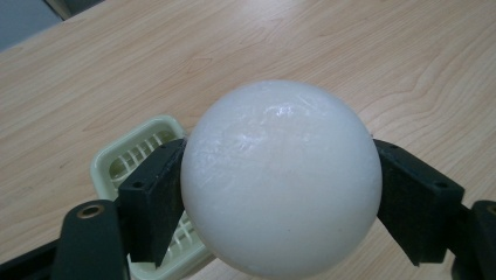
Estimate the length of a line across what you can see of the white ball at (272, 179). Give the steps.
Physical span ≈ 5.9 cm
Opposite edges: (181, 179), (380, 179)
Span in pixels = 380 - 181 = 199 px
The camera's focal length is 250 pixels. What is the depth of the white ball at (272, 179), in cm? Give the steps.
Distance from the camera = focal length · physical span / span in pixels = 250 · 5.9 / 199 = 7.4 cm
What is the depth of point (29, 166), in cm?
25.0
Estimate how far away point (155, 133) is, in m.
0.227
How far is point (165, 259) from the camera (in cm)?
18.0
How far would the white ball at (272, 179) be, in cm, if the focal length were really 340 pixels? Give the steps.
Distance from the camera = focal length · physical span / span in pixels = 340 · 5.9 / 199 = 10.1 cm
